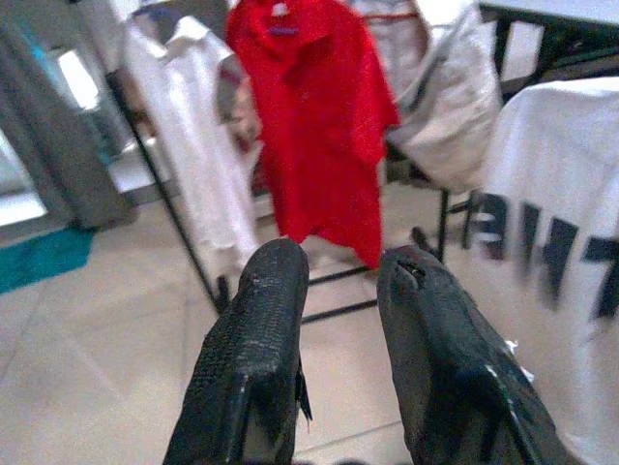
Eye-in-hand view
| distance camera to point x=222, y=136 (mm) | 714 |
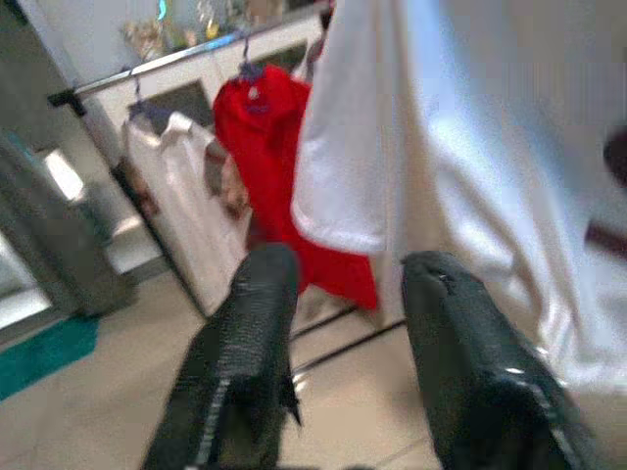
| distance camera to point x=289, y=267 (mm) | 89 |
